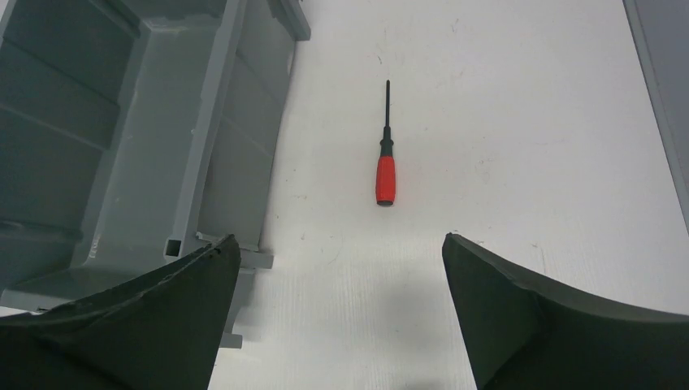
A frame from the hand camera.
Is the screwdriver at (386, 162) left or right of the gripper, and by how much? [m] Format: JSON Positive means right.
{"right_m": 0.049}

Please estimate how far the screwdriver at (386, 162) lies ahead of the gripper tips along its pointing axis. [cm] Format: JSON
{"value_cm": 21.1}

